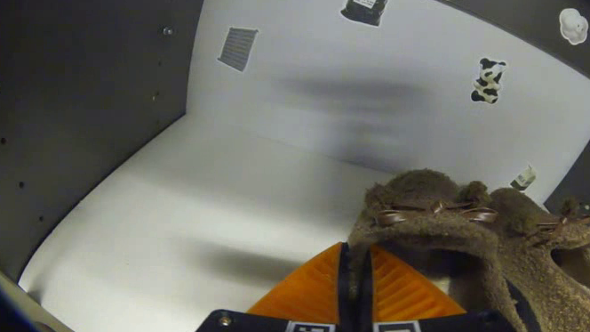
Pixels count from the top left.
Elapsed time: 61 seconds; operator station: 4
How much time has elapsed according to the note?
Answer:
The elapsed time is 61 seconds.
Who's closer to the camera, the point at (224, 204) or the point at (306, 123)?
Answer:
The point at (224, 204).
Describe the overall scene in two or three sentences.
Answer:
A gripper with orange ribbed fingers is at a fuzzy brown item with cut-out openings and darker brown strips. Behind it is a curved white surface with a few small stickers, including a black-and-white panda. A dark panel with small holes stands on the left.
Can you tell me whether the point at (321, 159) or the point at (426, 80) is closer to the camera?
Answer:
The point at (426, 80).
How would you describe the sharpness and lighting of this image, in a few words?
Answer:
Slightly soft, with diffuse shadows
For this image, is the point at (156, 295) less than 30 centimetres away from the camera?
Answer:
Yep.
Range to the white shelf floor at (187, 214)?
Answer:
Approximately 19.5 centimetres.
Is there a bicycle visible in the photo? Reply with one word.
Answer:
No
